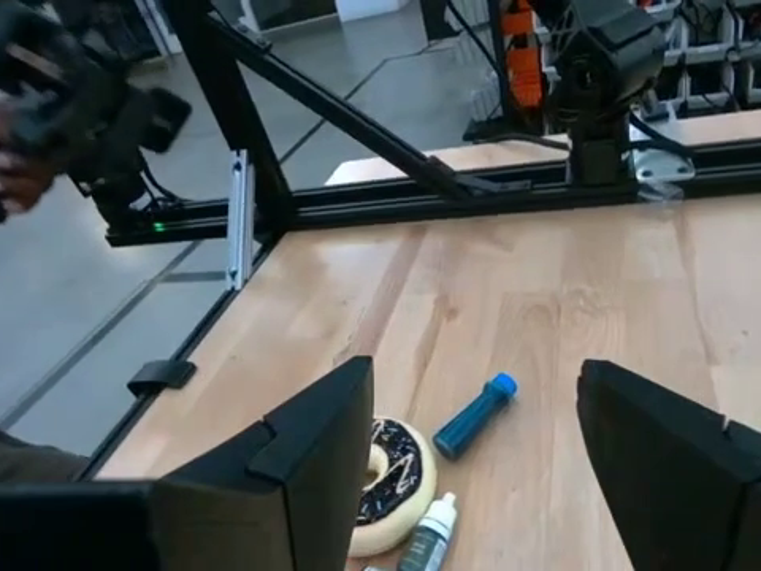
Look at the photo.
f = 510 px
the blue marker located at [479, 414] L-R distance from jaws	right by 1 inch
the blue marker located at [479, 414] along-axis offset from the fingertips	7 inches
